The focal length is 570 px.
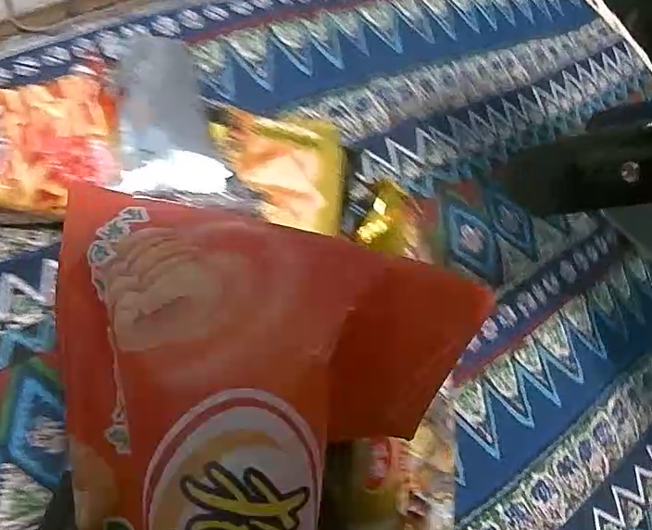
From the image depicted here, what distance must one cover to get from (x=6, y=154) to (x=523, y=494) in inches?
9.76

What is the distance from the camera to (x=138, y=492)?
8.0 cm

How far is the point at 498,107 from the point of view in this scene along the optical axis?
342 millimetres

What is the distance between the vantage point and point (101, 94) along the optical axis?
207 millimetres

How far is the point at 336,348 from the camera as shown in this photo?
9.5 cm

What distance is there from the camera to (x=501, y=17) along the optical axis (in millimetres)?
371

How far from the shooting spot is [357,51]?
31.0 cm

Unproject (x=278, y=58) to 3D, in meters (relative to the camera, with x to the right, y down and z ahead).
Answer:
(-0.021, -0.109, 0.288)

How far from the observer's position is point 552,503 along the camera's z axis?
8.76 inches

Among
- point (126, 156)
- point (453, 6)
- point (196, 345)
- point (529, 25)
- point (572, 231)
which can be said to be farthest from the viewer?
point (529, 25)

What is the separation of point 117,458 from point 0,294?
0.140 metres

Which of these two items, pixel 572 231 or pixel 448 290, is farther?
pixel 572 231

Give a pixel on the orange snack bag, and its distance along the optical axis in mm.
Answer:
[201,511], 78 mm

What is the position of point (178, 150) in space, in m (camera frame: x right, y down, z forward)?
(-0.042, -0.034, 0.162)

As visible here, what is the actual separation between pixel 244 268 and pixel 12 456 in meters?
0.129

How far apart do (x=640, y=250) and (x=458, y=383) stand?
0.594 ft

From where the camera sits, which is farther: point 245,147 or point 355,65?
point 355,65

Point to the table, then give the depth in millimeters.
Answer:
(605,95), 383 millimeters

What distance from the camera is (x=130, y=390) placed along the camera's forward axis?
84 mm
